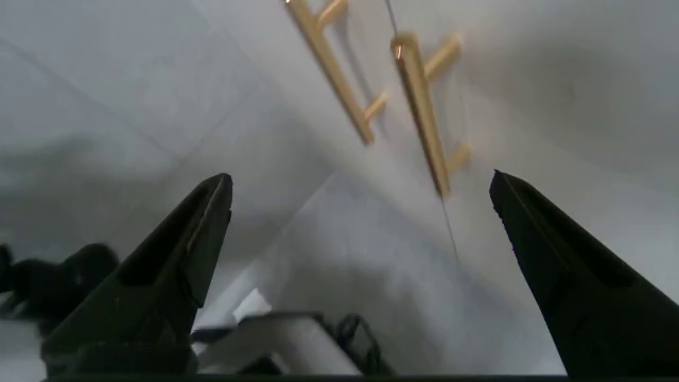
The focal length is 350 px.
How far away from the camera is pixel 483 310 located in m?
0.715

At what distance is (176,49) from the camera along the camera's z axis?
0.562 metres

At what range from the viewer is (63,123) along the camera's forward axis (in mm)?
532

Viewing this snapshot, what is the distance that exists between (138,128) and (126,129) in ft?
0.060

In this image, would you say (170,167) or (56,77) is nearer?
(56,77)

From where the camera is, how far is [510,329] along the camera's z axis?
683mm

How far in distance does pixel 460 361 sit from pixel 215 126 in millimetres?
689

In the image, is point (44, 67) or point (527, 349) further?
point (527, 349)

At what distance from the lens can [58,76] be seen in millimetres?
495

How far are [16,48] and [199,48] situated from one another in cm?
23.6

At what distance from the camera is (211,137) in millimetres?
694

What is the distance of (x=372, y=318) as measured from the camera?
2.691 feet

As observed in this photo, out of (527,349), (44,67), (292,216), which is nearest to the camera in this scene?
(44,67)

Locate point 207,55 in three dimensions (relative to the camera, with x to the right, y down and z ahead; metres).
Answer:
(-0.226, -0.233, 0.595)

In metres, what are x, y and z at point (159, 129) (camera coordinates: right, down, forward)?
(-0.325, -0.110, 0.626)

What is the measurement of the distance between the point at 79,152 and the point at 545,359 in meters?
0.909

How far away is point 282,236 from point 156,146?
467 mm

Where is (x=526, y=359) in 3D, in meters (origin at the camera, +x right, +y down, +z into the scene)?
(0.361, 0.324, 0.657)

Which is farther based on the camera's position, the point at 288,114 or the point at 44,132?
the point at 288,114

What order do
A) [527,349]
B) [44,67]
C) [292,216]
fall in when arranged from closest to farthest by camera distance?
[44,67] → [527,349] → [292,216]

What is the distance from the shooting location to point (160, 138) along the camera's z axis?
2.087 feet

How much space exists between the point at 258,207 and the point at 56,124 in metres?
0.451

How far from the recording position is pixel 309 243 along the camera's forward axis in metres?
0.966
